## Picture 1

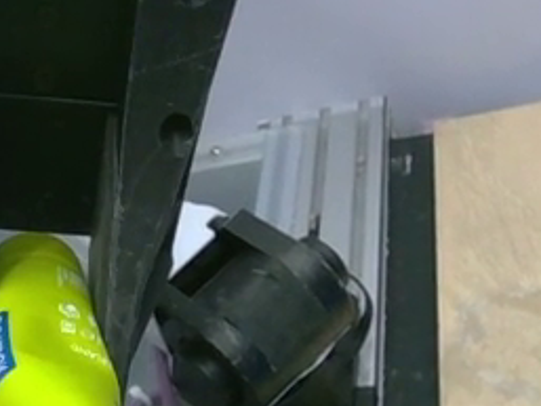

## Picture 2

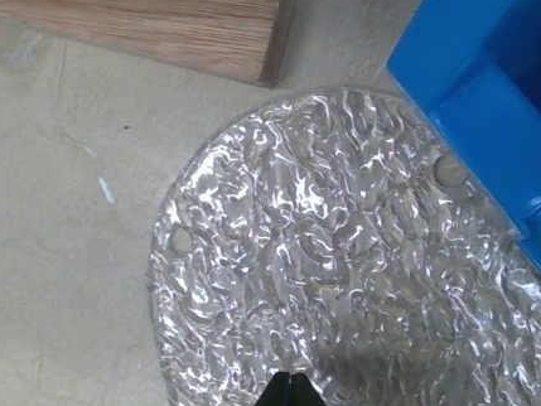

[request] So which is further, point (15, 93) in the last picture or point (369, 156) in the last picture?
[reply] point (15, 93) in the last picture
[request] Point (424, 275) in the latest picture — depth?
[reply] around 153 mm
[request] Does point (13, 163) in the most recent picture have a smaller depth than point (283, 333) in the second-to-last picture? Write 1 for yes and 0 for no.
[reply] 1
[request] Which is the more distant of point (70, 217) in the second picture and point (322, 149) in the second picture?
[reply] point (70, 217) in the second picture
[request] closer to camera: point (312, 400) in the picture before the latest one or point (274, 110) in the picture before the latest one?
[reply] point (312, 400) in the picture before the latest one
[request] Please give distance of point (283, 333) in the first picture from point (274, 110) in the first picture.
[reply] around 356 mm
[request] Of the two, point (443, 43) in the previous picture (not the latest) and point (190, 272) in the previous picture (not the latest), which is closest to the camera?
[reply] point (190, 272) in the previous picture (not the latest)
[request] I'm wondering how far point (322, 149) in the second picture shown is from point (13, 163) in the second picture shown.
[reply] around 109 mm
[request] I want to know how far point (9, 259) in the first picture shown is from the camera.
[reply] around 216 mm
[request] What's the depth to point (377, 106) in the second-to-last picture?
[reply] around 726 mm
